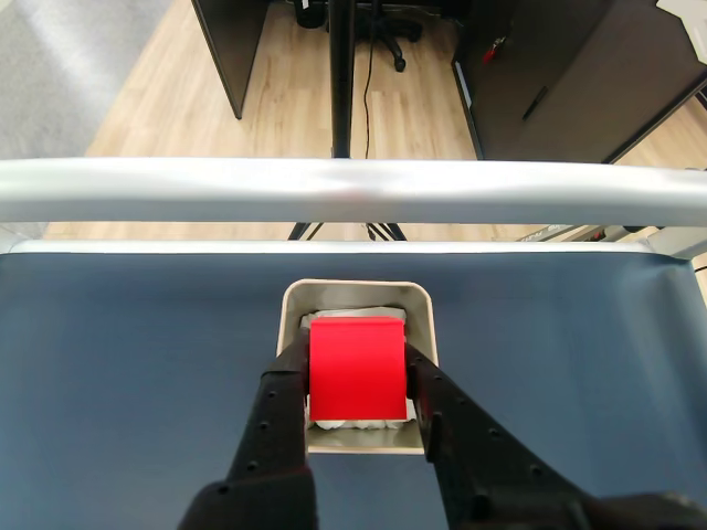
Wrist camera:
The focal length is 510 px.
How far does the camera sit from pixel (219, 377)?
25.0cm

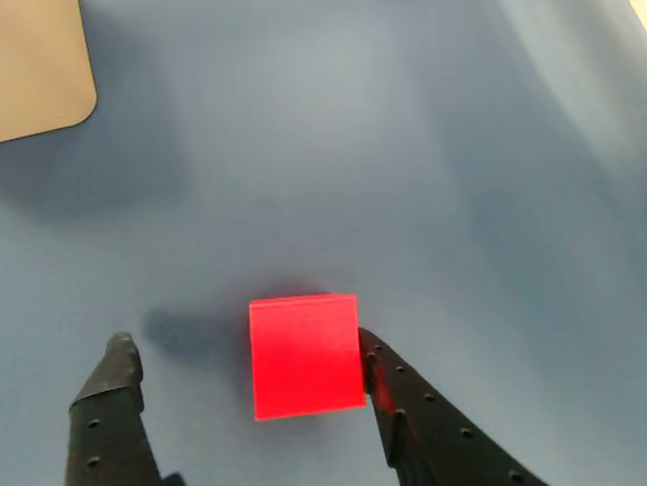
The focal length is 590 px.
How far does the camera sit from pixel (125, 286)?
16.9cm

